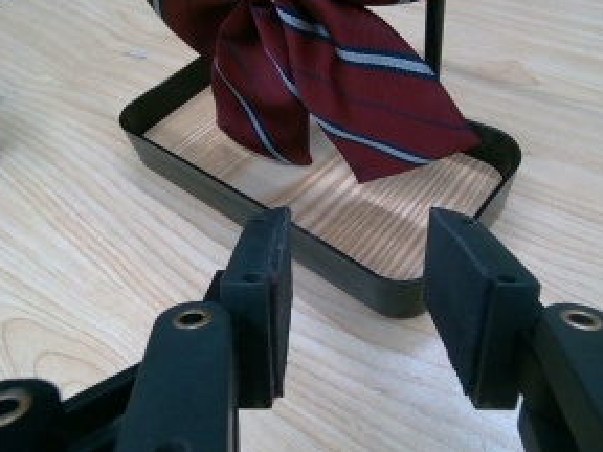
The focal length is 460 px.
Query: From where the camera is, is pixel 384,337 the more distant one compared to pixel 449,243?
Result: yes
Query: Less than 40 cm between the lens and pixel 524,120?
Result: yes
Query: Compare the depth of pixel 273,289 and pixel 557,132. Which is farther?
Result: pixel 557,132
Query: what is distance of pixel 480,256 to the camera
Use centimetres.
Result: 8.1 cm
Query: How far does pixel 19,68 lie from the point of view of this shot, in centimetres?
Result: 37.4 cm
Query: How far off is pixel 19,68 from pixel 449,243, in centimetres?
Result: 40.3 cm
